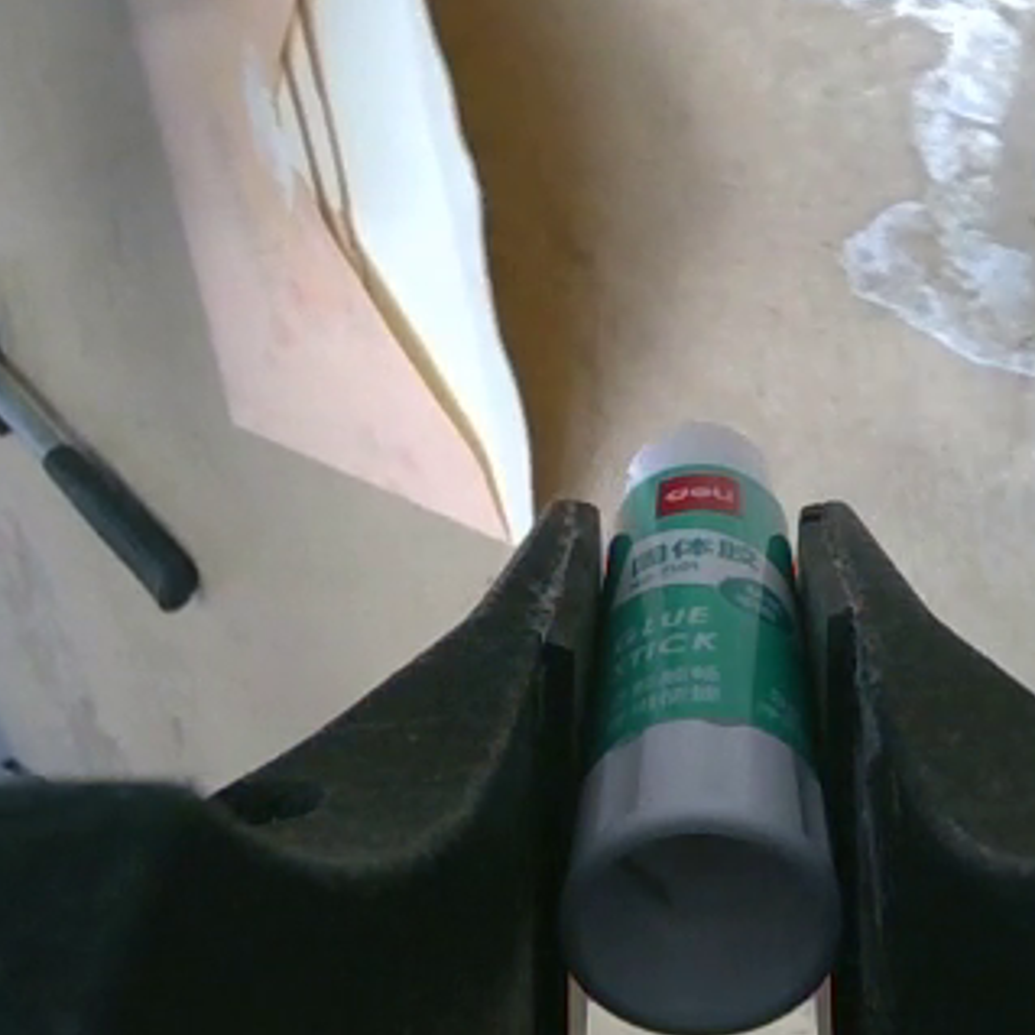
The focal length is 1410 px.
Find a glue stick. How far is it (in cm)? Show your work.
Position in the image: (699, 897)
Opposite edges: (588, 730), (809, 730)
Size in the image = 809 - 588 = 221 px
True size ≈ 1.7 cm
Distance from the camera = focal length * true size / size in the image = 1410 * 1.7 / 221 = 10.8 cm
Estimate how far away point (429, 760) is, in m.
0.088
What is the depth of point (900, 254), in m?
0.182
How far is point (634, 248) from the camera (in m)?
0.223
